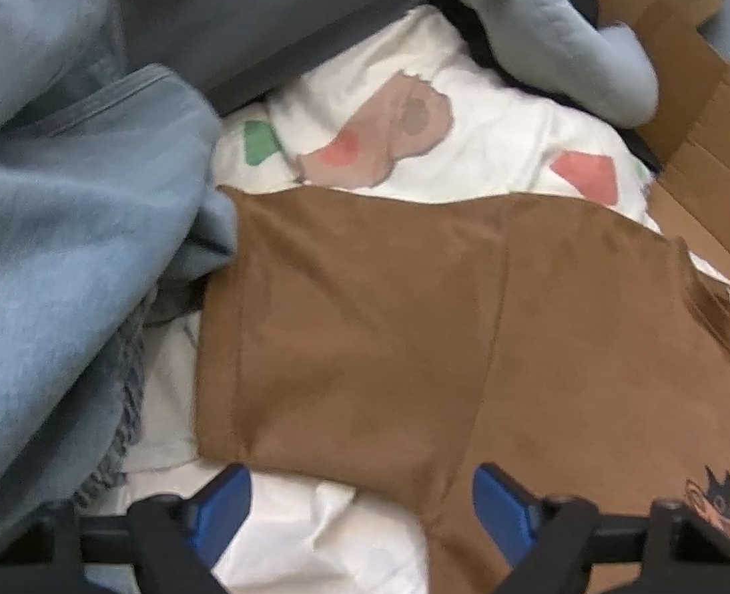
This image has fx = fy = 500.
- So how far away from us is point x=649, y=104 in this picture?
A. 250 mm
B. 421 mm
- B. 421 mm
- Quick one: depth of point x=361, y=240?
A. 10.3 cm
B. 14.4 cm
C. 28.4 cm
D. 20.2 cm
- C. 28.4 cm
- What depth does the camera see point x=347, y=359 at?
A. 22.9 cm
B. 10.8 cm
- A. 22.9 cm
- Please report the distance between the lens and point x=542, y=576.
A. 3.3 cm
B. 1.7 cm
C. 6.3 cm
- C. 6.3 cm
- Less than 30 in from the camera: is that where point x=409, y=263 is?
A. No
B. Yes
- B. Yes
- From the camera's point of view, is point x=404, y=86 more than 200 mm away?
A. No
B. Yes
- B. Yes
